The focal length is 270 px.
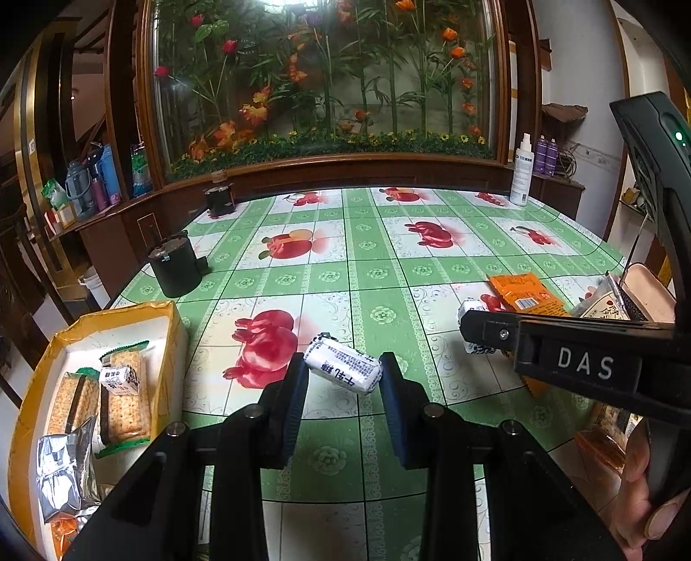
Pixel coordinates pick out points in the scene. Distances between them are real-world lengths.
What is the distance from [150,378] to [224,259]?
0.673 ft

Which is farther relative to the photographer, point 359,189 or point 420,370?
point 359,189

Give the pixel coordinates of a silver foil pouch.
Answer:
(64, 471)

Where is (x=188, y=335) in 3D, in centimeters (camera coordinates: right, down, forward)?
(-15.3, 4.4, 22.8)

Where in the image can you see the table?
(375, 259)

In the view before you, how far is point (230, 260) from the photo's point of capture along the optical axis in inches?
13.40

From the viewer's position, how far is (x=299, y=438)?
5.93 inches

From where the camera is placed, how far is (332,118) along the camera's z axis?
41.69 inches

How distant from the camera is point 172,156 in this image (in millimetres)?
1040

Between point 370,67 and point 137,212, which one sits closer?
point 370,67

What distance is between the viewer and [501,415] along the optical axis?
0.148 m

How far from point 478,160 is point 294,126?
925mm

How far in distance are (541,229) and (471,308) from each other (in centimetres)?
41.4

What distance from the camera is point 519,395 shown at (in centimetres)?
15.7

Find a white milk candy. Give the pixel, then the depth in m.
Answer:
(343,370), 0.109 m

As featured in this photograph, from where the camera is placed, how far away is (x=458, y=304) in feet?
0.808

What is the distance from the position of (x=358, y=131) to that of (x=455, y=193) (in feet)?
2.630

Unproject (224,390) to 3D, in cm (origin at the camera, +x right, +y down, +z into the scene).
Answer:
(-9.1, 7.7, 18.0)

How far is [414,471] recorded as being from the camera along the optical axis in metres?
0.128

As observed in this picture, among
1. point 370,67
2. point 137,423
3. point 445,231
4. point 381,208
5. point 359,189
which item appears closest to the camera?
point 137,423
